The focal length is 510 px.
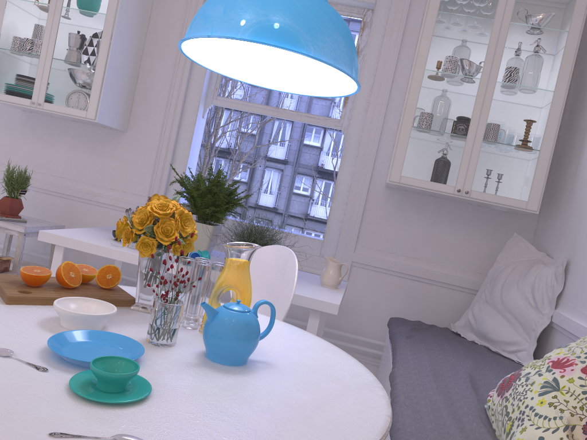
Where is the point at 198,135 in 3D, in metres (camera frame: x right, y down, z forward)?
(-0.67, -0.59, 3.56)

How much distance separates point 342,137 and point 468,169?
392 centimetres

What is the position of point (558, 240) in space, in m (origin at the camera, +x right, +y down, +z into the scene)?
(1.40, 0.11, 2.69)

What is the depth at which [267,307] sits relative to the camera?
6.74ft

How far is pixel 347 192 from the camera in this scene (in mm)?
3311

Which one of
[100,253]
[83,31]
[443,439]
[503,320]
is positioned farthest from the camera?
[83,31]

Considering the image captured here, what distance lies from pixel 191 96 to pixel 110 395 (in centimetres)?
284

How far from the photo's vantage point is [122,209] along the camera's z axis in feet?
11.5

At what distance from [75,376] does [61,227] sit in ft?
8.74

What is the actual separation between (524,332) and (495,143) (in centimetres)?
100

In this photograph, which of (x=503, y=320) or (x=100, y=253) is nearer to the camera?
(x=100, y=253)

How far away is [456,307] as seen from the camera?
3.18 metres

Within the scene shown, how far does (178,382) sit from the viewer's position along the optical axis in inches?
40.8

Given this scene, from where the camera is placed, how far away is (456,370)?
2.11 m

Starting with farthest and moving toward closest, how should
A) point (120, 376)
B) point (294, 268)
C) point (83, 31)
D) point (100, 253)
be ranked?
point (83, 31)
point (100, 253)
point (294, 268)
point (120, 376)

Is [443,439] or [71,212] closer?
[443,439]

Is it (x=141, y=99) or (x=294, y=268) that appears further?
(x=141, y=99)

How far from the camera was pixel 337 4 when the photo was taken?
340 centimetres

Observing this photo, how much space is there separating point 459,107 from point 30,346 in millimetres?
2420

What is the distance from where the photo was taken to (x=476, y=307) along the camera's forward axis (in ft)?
9.41

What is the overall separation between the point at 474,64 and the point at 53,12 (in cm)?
254

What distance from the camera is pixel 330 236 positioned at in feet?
10.9

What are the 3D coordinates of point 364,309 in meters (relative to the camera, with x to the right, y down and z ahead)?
(0.46, 0.58, 3.27)
